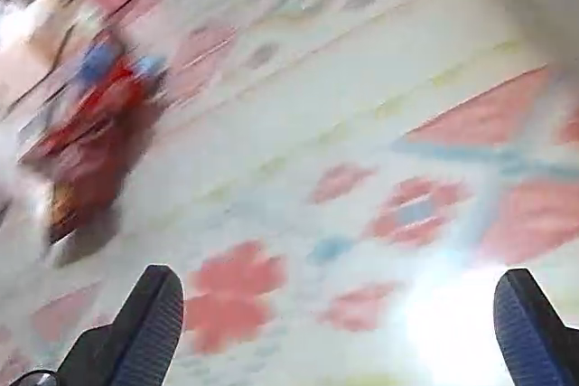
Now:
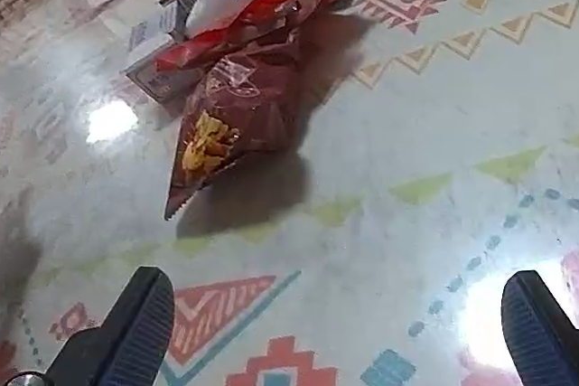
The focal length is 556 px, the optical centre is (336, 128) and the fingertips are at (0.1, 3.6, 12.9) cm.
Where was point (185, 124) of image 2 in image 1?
[52, 192]
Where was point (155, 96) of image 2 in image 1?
[43, 173]
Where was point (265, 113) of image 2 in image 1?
[91, 180]
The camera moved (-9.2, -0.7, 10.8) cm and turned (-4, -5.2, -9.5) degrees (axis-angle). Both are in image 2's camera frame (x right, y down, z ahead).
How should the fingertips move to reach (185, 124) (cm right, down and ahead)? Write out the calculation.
Same point in image 1: (52, 192)
Lens distortion: too large to triangulate
Depth ≈ 22.8 cm
Right of the camera = (x − centre x) × depth ÷ focal length = (185 − 336) × 22.8 ÷ 556 = -6.2 cm
Down from the camera = (y − centre y) × depth ÷ focal length = (124 − 128) × 22.8 ÷ 556 = -0.2 cm
From the fingertips = (right, down, depth) − fingertips = (-6.2, -0.2, 22.8) − (0.1, 3.6, 12.9) = (-6.3, -3.8, 9.9) cm
Between the fingers? no
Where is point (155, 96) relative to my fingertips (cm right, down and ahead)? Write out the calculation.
Same point in image 1: (43, 173)
Lens distortion: too large to triangulate
Depth ≈ 29.9 cm
Right of the camera ≈ -10.1 cm
Down from the camera ≈ -1.8 cm
From the fingertips = (right, down, depth) − fingertips = (-10.1, -1.8, 29.9) − (0.1, 3.6, 12.9) = (-10.2, -5.4, 17.0) cm
Between the fingers? no
